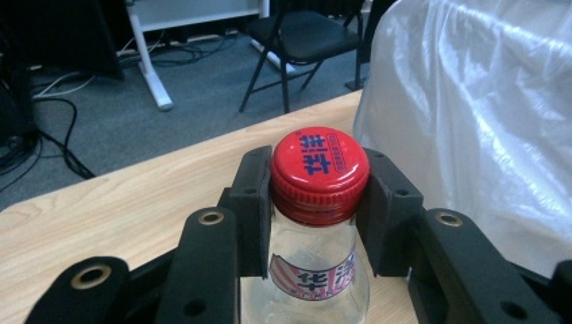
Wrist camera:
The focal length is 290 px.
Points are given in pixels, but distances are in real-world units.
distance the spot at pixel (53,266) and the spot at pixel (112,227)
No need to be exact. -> 6 centimeters
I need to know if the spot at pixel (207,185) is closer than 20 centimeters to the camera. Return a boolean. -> false
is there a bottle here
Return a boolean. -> true
